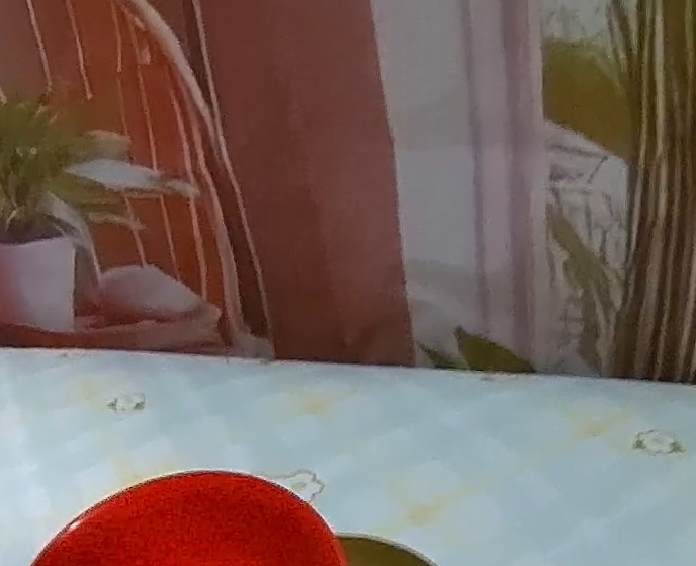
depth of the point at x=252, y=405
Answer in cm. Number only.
43.3
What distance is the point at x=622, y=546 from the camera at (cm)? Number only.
29.8
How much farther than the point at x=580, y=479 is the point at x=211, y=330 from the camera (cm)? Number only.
23.7
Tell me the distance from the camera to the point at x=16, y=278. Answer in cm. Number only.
60.2
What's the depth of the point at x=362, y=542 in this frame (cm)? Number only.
24.7
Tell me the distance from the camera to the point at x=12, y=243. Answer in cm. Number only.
58.4
